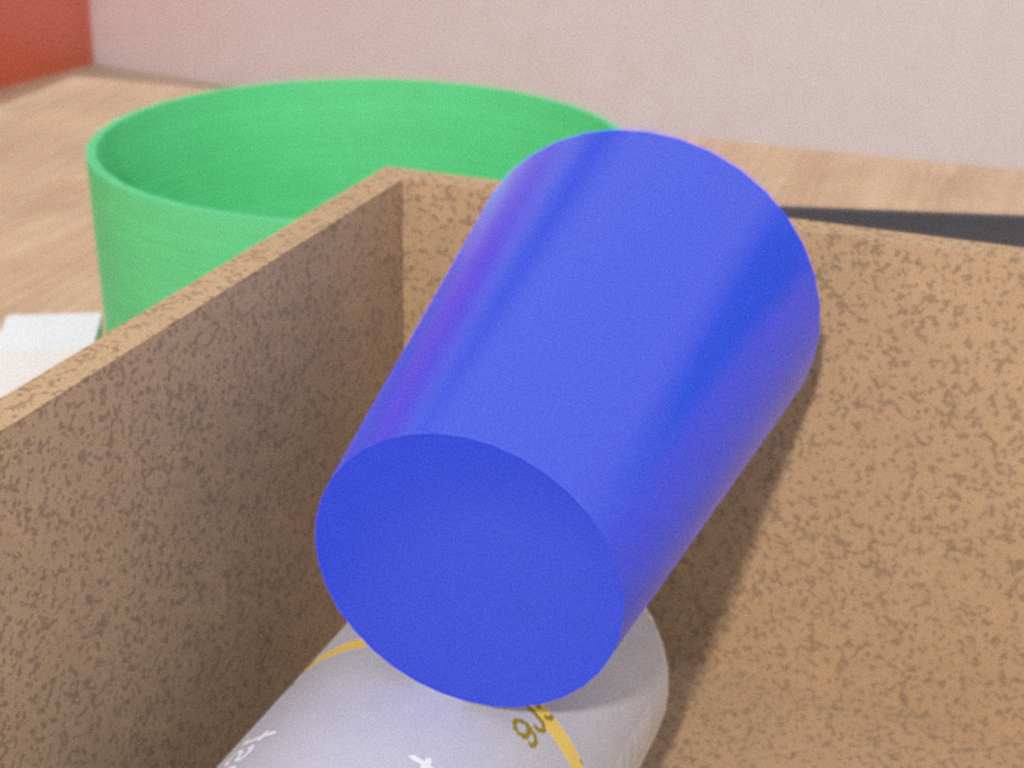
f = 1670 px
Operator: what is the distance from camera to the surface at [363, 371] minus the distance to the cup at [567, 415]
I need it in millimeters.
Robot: 125 millimetres
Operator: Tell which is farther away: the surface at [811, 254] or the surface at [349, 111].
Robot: The surface at [349, 111]
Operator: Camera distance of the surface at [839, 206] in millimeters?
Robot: 790 millimetres
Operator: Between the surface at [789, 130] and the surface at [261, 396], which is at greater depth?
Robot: The surface at [789, 130]
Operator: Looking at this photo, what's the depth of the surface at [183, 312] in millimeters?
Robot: 315 millimetres
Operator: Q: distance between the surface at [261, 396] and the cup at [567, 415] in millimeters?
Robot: 99 millimetres
